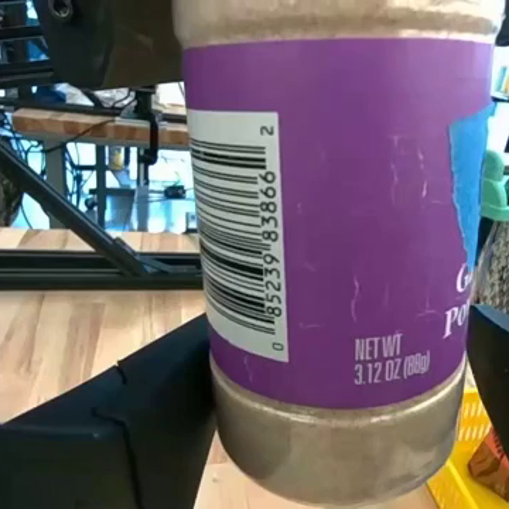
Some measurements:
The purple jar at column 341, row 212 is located 5 cm from the end effector's fingertips.
